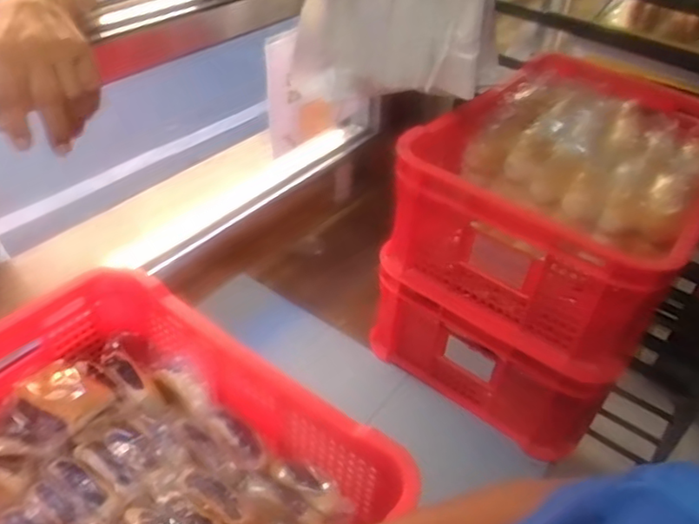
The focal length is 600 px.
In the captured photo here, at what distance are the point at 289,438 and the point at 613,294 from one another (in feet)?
1.360

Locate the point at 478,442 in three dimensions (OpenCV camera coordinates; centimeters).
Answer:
(20.0, 28.0, 92.9)

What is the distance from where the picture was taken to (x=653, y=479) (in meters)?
0.261

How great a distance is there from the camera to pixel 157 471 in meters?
0.726

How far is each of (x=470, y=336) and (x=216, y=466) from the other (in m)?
0.366

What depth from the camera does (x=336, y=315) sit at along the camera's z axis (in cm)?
118.5

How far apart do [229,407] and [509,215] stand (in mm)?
429

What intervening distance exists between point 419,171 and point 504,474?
49.3 centimetres

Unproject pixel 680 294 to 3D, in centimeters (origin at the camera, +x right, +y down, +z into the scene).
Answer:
(83.9, 8.2, 149.4)

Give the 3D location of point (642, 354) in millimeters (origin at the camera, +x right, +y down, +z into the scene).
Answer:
(796, 251, 1601)

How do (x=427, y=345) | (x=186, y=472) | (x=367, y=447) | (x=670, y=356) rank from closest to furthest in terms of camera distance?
(x=367, y=447)
(x=186, y=472)
(x=427, y=345)
(x=670, y=356)

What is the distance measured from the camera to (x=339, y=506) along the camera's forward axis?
2.311 ft

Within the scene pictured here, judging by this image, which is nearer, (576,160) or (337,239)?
(576,160)

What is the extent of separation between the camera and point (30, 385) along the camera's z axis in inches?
29.73

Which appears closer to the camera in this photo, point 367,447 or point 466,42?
point 367,447

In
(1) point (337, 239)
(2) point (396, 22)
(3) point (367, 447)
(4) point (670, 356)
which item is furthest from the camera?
(4) point (670, 356)

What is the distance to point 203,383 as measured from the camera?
79.8 centimetres

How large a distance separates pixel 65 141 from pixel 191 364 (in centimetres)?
36.8

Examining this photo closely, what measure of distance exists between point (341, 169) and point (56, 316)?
60.7cm

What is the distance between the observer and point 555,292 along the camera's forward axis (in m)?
0.717

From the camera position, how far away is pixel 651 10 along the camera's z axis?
1250 mm

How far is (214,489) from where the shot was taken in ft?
2.297

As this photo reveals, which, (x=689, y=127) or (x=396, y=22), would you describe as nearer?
(x=396, y=22)
